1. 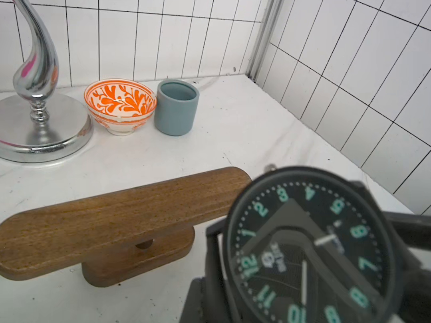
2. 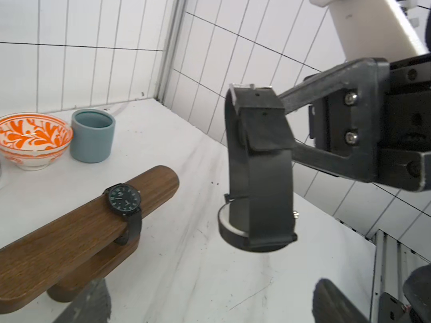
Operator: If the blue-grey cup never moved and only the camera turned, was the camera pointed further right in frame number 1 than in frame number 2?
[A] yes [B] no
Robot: [B] no
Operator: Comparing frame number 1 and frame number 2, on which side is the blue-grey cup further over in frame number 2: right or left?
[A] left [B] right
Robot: [A] left
